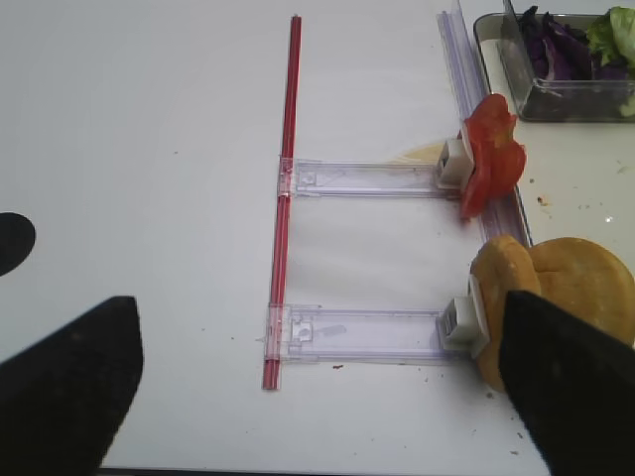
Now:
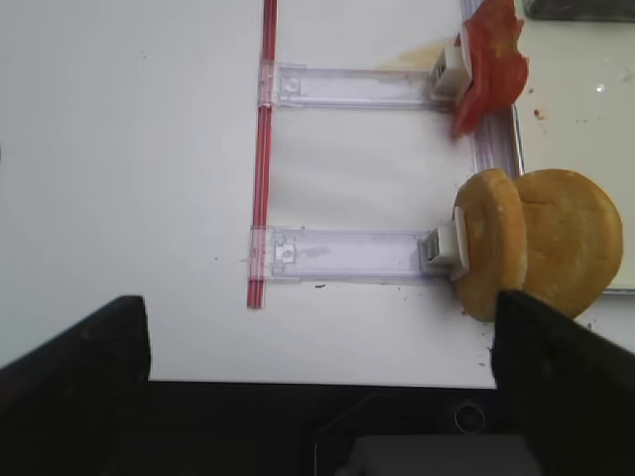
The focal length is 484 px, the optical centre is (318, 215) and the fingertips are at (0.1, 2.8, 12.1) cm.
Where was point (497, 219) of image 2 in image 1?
[510, 276]
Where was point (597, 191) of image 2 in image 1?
[606, 253]
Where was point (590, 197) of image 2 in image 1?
[600, 259]
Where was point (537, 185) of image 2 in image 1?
[547, 255]
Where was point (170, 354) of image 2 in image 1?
[178, 442]
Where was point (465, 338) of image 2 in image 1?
[494, 423]
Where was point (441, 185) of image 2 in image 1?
[453, 266]
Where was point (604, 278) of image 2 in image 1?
[625, 335]
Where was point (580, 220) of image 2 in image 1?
[594, 281]
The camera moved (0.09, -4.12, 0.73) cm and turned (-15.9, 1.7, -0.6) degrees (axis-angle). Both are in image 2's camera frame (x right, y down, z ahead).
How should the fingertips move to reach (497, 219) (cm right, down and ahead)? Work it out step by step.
In image 1: (510, 276)
Lens distortion: small
Without the rotation = (510, 276) rotated by (15.9, -1.7, 0.6) degrees = (494, 143)
Disparity in y = 143 - 219 = -76 px
Pixels from centre = 143 - 215 = -72 px
Depth = (focal length * move down - pixels from centre * move ahead) / disparity = (484 * (-4.12) - (-72) * 0.73) / (-76) = (-1994.08 - (-52.56)) / (-76) = -1941.52 / (-76) = 25.5 cm
Right of the camera = (x - centre x) * depth / focal length = (497 - 318) * 25.5 / 484 = 9.4 cm
Down from the camera = (y - centre y) * depth / focal length = (219 - 215) * 25.5 / 484 = 0.2 cm
Offset = (right, down, depth) - fingertips = (9.4, 0.2, 25.5) - (0.1, 2.8, 12.1) = (9.3, -2.6, 13.4) cm
Between the fingers? no
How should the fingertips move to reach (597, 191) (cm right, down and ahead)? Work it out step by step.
In image 1: (606, 253)
Lens distortion: small
Without the rotation = (606, 253) rotated by (15.9, -1.7, 0.6) degrees = (592, 121)
Disparity in y = 121 - 191 = -70 px
Pixels from centre = 121 - 215 = -94 px
Depth = (focal length * move down - pixels from centre * move ahead) / disparity = (484 * (-4.12) - (-94) * 0.73) / (-70) = (-1994.08 - (-68.62)) / (-70) = -1925.46 / (-70) = 27.5 cm
Right of the camera ~ 15.7 cm
Down from the camera ~ -1.3 cm
Offset = (right, down, depth) - fingertips = (15.7, -1.3, 27.5) - (0.1, 2.8, 12.1) = (15.6, -4.1, 15.4) cm
Between the fingers? no
